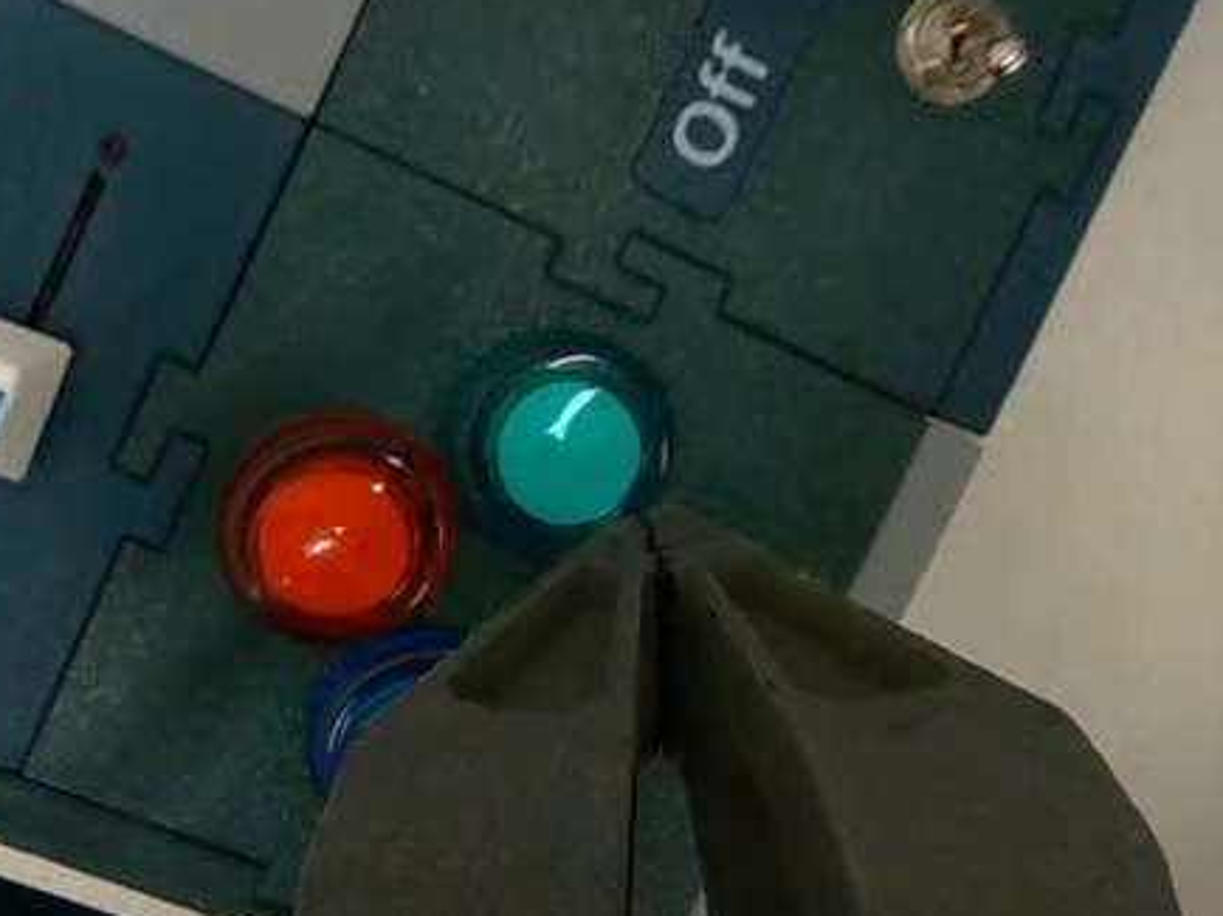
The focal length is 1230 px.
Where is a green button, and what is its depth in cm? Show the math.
Position in the image: (567, 432)
Endpoints: (494, 453), (643, 453)
Apparent span = 643 − 494 = 149 px
Real span ≈ 2.1 cm
Distance = focal length × real span ÷ apparent span = 1230 × 2.1 ÷ 149 = 17.3 cm
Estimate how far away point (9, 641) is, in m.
0.168
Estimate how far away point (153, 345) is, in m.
0.166
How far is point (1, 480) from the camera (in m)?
0.165
